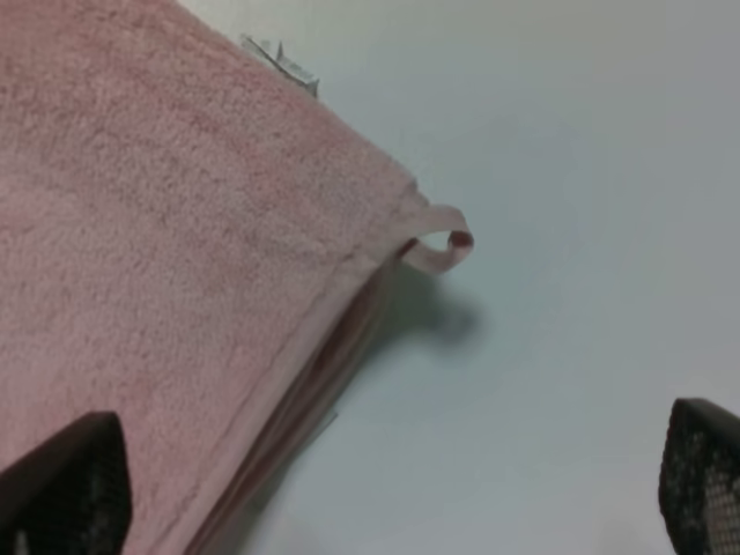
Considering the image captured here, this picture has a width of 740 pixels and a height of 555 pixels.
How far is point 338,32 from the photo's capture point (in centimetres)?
24.6

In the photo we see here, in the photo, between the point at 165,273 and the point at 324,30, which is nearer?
the point at 165,273

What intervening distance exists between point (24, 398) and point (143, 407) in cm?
3.3

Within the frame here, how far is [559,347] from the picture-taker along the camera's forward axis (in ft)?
0.795

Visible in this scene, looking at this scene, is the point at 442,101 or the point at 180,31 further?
the point at 442,101

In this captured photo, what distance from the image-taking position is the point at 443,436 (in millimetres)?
233

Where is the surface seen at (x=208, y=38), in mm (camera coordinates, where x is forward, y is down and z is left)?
(211, -71, 49)

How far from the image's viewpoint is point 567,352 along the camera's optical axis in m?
0.242

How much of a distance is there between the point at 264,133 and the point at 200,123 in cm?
1.9

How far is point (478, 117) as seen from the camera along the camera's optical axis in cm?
25.2

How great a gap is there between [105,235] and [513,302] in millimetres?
134

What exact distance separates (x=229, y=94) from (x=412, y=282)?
8.6 centimetres

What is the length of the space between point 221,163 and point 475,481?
12.9cm

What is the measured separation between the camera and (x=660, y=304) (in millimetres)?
249

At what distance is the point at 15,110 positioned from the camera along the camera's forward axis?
203mm

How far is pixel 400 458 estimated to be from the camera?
9.04 inches

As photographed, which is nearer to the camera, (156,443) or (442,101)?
(156,443)

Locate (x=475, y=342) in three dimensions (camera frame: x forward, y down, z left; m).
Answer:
(0.241, 0.022, -0.035)

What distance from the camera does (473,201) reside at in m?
0.249

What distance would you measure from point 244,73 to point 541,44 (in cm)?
11.3

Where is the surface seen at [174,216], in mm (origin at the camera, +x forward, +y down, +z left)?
(213, -18, 60)
